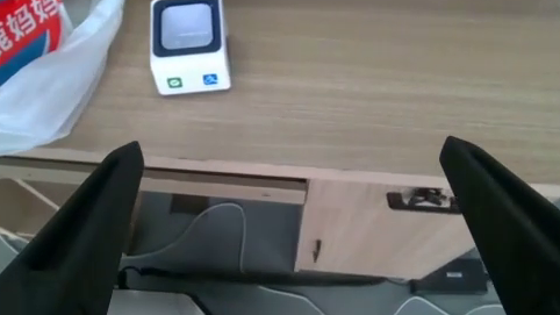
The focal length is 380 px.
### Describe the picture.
Two black gripper fingers hang over a light wooden desk with a white plastic bag and a small white device with a dark-framed window, above a cabinet and some cables.

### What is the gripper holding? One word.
Nothing

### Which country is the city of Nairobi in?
Kenya

### Taking depth into account, what's the distance between the spot at [522, 134] and the scanner at pixel [192, 78]? No need to be exact.
39 cm

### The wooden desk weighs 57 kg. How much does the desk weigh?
57 kg

### What's the distance to the scanner at pixel [192, 78] from the camera position? No need to be exact.
46 cm

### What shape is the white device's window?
It is a square with rounded corners.

